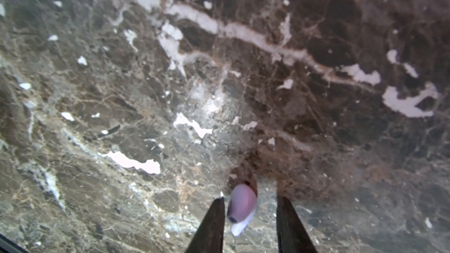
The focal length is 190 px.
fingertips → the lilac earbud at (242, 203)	0.4 centimetres
